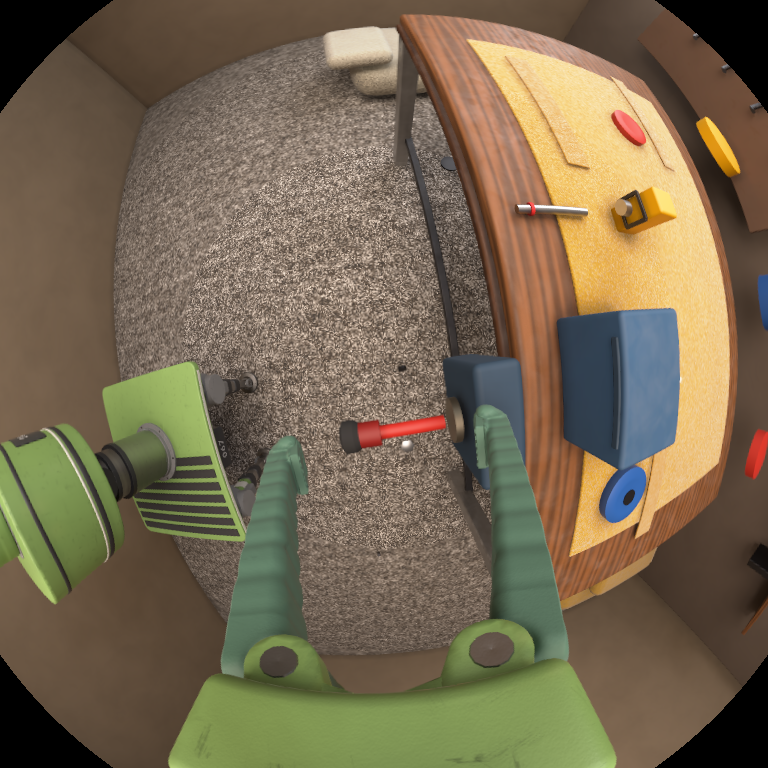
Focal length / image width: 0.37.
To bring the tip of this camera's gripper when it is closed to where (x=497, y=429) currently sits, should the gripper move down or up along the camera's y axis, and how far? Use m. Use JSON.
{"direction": "up", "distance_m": 0.020}

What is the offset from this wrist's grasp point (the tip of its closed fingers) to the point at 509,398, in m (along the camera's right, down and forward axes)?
(0.112, -0.037, 0.015)

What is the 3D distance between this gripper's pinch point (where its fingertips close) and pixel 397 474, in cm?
106.8

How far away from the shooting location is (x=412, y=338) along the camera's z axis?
1.16 meters

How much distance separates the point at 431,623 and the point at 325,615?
2.289 ft

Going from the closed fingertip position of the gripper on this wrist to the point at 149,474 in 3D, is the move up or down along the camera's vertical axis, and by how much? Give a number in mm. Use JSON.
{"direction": "down", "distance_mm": 206}

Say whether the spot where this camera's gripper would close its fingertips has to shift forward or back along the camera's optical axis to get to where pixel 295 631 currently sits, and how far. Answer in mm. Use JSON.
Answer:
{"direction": "back", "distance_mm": 171}

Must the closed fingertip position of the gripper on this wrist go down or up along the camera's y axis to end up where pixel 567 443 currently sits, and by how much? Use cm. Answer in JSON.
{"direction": "down", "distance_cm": 5.1}

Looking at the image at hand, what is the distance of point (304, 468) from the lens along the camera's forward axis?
0.694 feet

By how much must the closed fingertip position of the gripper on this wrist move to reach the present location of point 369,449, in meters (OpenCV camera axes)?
(-0.067, 0.237, 0.989)

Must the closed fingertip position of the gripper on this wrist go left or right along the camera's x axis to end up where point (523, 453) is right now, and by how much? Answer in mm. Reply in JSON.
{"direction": "right", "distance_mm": 134}

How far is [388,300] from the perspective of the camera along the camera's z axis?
3.725 feet

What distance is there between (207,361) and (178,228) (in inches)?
30.63

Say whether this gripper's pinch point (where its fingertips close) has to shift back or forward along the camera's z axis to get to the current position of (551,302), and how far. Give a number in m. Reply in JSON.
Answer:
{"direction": "forward", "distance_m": 0.148}

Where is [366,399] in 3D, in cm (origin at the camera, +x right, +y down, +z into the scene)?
(-7.4, 6.5, 118.9)

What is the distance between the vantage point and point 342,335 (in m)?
1.16

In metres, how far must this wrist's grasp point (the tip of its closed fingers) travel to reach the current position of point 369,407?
0.97

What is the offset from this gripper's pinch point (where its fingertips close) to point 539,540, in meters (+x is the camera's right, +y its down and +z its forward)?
(0.045, -0.001, -0.158)

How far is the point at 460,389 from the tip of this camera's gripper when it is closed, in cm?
11.6

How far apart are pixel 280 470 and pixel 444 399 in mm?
1071
